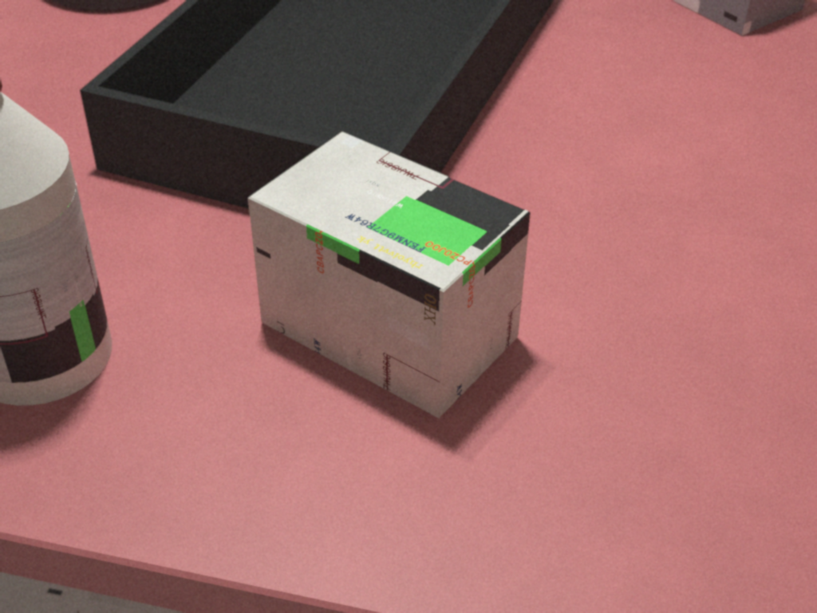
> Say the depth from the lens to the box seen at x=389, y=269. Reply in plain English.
The picture puts the box seen at x=389, y=269 at a depth of 48.4 centimeters.
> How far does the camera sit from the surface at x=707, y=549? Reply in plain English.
Relative to the camera, the surface at x=707, y=549 sits at a depth of 46.9 centimeters.
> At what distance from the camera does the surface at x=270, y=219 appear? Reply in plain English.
Relative to the camera, the surface at x=270, y=219 sits at a depth of 51.7 centimeters.
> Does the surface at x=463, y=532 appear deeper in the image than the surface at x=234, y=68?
no
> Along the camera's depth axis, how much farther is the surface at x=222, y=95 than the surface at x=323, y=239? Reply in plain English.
Behind the surface at x=323, y=239, at a greater camera distance, sits the surface at x=222, y=95, by 22.6 centimeters.
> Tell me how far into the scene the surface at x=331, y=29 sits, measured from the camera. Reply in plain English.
The surface at x=331, y=29 sits 79.4 centimeters from the camera.
